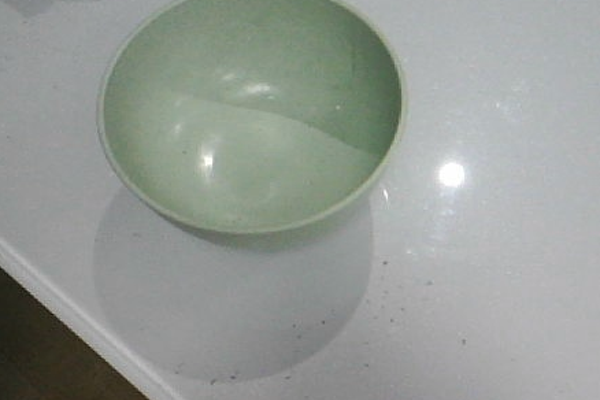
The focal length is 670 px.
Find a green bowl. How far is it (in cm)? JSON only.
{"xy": [251, 113], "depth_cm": 34.5}
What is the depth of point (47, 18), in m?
0.391
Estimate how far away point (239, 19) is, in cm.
32.7
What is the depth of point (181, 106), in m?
0.331
